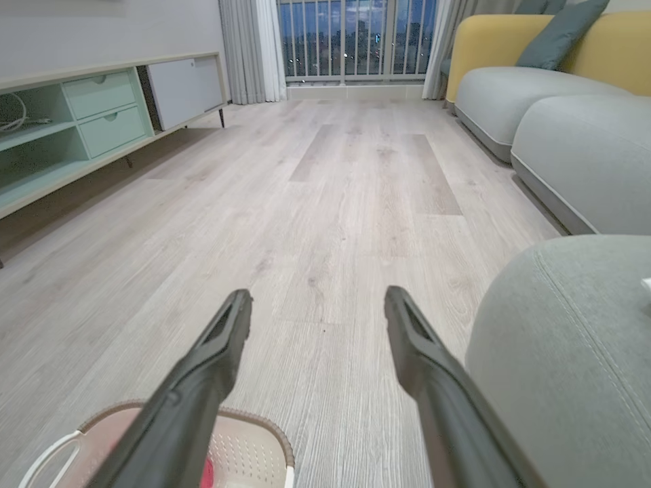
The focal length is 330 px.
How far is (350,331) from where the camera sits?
795mm

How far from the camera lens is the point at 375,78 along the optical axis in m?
3.90

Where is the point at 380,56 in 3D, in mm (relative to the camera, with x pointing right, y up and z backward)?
(621, 2110, -3807)

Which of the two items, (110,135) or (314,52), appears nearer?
(110,135)

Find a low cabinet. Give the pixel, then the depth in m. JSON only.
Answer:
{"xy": [17, 135], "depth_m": 1.104}

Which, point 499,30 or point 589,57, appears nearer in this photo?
point 589,57

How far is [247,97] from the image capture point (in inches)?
140.20

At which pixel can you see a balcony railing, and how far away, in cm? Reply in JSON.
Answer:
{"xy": [355, 40], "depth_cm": 372.5}

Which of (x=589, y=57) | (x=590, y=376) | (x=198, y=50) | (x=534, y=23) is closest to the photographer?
(x=590, y=376)

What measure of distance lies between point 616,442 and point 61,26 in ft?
7.37

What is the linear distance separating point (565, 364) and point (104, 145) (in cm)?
173.1

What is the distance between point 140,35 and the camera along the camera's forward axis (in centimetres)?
205.0

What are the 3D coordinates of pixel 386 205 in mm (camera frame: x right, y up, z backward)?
(245, 153, -1379)

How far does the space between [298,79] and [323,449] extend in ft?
13.18

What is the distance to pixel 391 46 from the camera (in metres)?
3.76

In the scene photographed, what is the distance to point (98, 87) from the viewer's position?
137.8 centimetres

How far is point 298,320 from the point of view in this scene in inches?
32.72

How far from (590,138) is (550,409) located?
1.01 metres

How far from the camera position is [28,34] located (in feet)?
4.40
